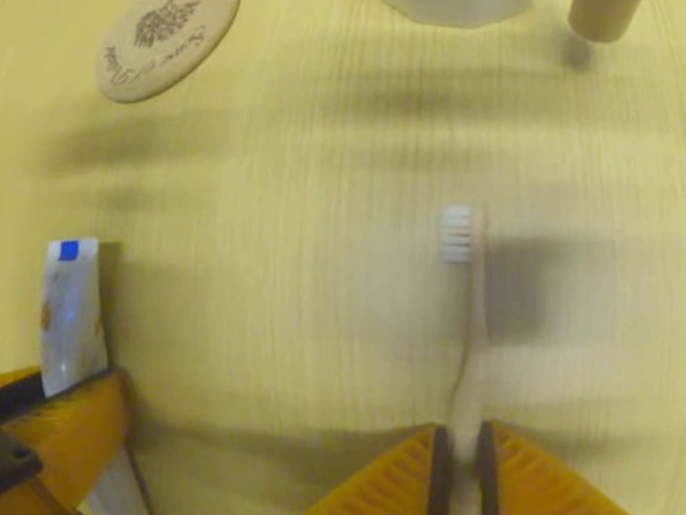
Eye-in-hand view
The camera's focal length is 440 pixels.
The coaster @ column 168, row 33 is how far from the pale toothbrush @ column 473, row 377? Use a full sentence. The straight-line distance between the pale toothbrush @ column 473, row 377 and the coaster @ column 168, row 33 is 23.8 centimetres.
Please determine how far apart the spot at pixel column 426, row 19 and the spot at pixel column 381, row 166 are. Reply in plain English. Straight-line distance, the spot at pixel column 426, row 19 to the spot at pixel column 381, row 166: 7.7 centimetres.
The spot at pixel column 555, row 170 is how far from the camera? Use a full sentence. From the look of it, the spot at pixel column 555, row 170 is 13.9 centimetres from the camera.
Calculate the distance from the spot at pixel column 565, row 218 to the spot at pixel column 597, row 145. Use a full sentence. The spot at pixel column 565, row 218 and the spot at pixel column 597, row 145 are 3.6 centimetres apart.
